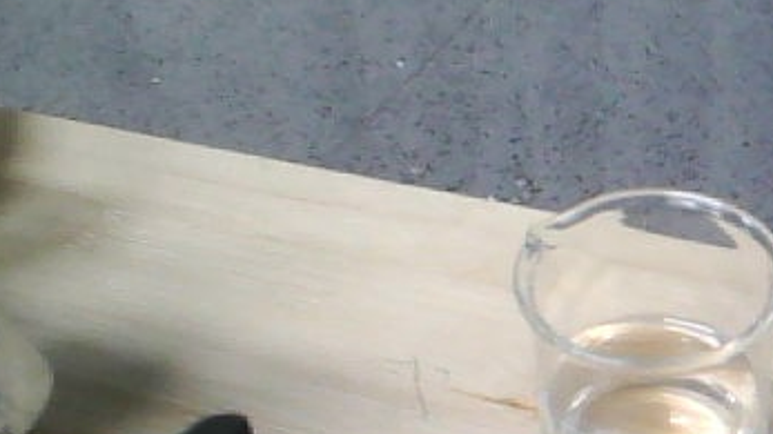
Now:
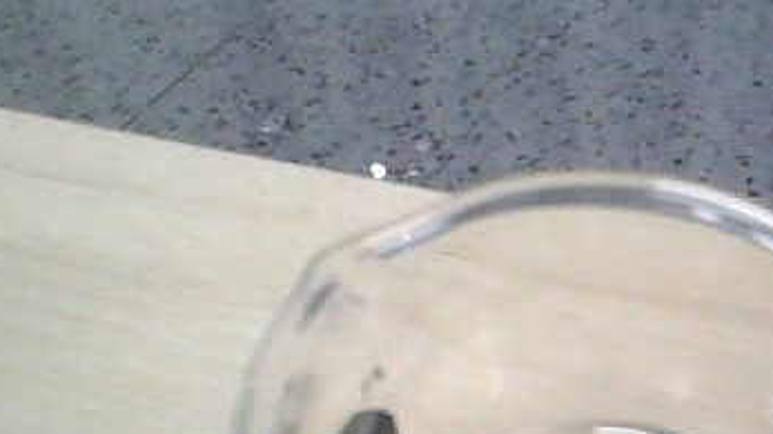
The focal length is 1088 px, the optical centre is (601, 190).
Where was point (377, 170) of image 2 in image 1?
[491, 199]
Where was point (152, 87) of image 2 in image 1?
[332, 142]
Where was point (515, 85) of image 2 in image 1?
[580, 143]
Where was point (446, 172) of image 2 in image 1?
[537, 200]
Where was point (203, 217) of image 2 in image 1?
[396, 223]
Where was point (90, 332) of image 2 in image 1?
[341, 287]
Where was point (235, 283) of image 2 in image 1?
[422, 261]
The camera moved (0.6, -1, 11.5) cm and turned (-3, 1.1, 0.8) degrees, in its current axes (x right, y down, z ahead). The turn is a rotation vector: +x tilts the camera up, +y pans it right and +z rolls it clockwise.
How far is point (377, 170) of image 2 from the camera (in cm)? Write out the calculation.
Match in image 1: (491, 199)
Lens distortion: small
With the camera's turn undone = (491, 199) rotated by (3, -1.1, -0.8) degrees = (469, 144)
Parallax in x = 469 - 377 = 92 px
Pixels from centre = 469 - 601 = -132 px
Depth = (focal length * move right - pixels from centre * move ahead) / parallax = (1088 * 0.6 - (-132) * 11.5) / 92 = (652.8 - (-1518)) / 92 = 2170.8 / 92 = 23.6 cm
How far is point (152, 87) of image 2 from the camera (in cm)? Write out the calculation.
Match in image 1: (332, 142)
Lens distortion: small
With the camera's turn undone = (332, 142) rotated by (3, -1.1, -0.8) degrees = (308, 88)
Parallax in x = 308 - 152 = 156 px
Pixels from centre = 308 - 601 = -293 px
Depth = (focal length * move right - pixels from centre * move ahead) / parallax = (1088 * 0.6 - (-293) * 11.5) / 156 = (652.8 - (-3369.5)) / 156 = 4022.3 / 156 = 25.8 cm
